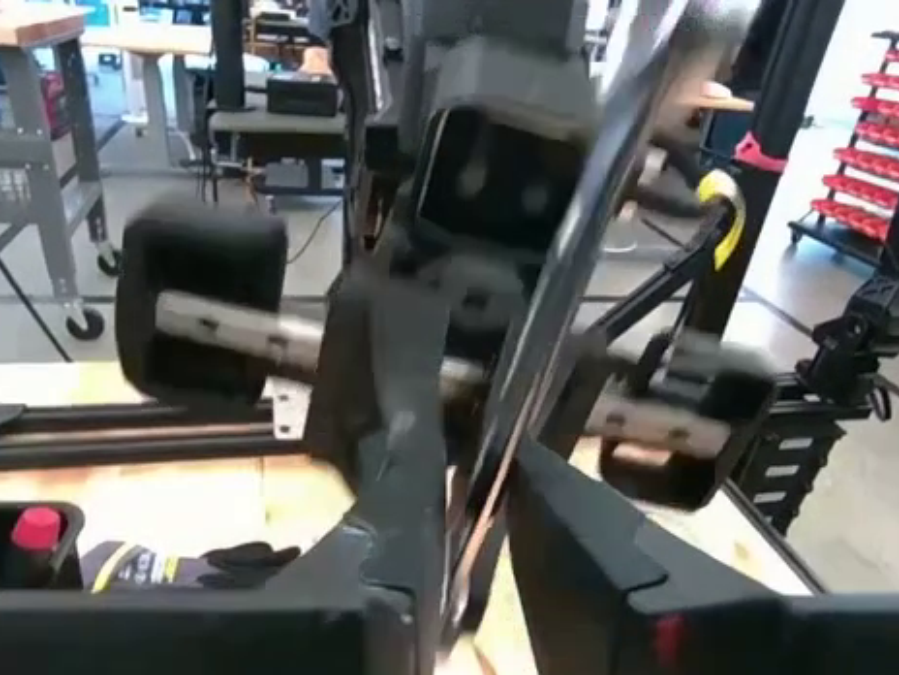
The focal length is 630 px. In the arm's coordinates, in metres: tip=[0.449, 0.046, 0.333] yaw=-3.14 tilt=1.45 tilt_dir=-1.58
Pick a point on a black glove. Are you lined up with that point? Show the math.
Black glove: at (188, 569)
Spot straight below the gripper: (471, 561)
Gap right in the picture ≈ -0.166 m
Gap up in the picture ≈ 0.240 m
Picture right, in the arm's axes = (cos(yaw), sin(yaw)) = (cos(-3.14), sin(-3.14)) = (-1.000, -0.002)
Picture up, in the arm's axes = (-sin(yaw), cos(yaw)) = (0.002, -1.000)
Move = gap right · picture right + gap up · picture up = -0.166 · (-1.000, -0.002) + 0.240 · (0.002, -1.000) = (0.166, -0.240) m
New position = tip + move = (0.449, 0.046) + (0.166, -0.240) = (0.615, -0.194) m
Distance to move = √(0.166² + (-0.240)²) = 0.292 m
Lined up (within 0.02 m)? 0.292 ≥ 0.02, so no
